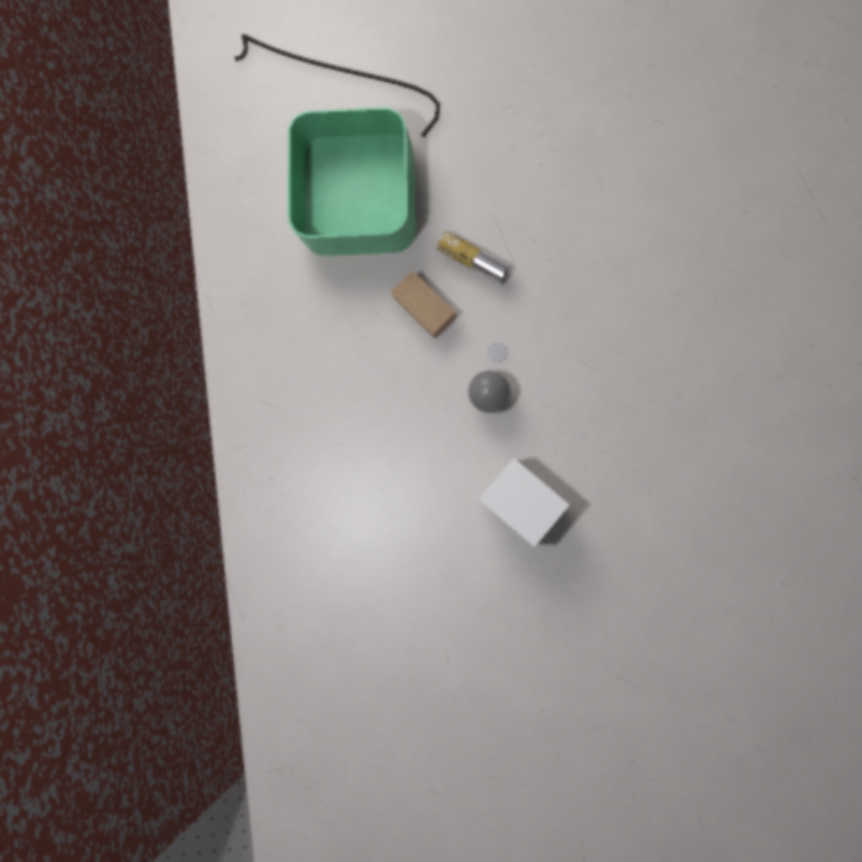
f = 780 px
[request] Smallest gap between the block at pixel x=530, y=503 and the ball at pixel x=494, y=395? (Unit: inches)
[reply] 1.9 inches
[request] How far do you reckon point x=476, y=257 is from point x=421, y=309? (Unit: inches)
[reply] 2.8 inches
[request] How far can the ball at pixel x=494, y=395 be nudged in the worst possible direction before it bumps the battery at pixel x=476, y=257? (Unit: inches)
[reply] 3.3 inches
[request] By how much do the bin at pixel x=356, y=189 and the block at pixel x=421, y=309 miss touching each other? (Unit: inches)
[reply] 1.1 inches
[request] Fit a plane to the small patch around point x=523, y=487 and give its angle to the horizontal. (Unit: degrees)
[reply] 0°
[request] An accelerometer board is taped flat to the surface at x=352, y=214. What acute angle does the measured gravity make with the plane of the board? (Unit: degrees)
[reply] 90°
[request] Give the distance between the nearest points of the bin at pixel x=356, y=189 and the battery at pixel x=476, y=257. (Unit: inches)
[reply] 1.1 inches
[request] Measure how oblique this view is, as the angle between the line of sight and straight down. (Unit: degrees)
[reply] 9°
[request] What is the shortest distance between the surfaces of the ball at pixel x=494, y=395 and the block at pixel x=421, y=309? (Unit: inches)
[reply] 2.2 inches
